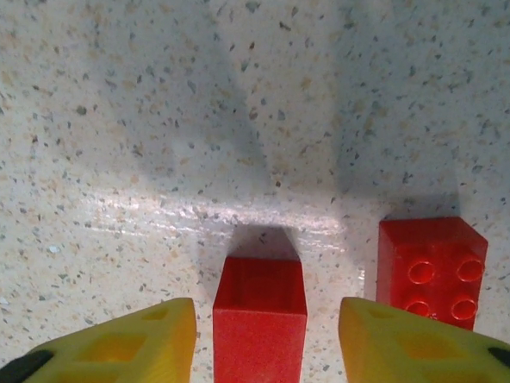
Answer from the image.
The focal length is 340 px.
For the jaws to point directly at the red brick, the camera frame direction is down.
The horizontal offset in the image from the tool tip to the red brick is 0.002 metres left.
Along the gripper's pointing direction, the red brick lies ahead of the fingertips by 0.014 metres.
